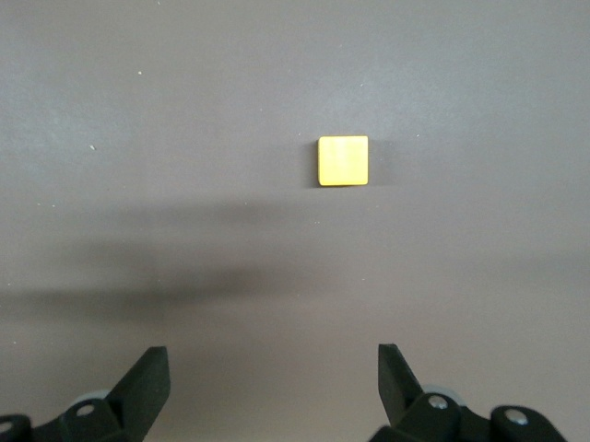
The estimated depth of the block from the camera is 36.1 centimetres.
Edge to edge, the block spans 5.2 centimetres.
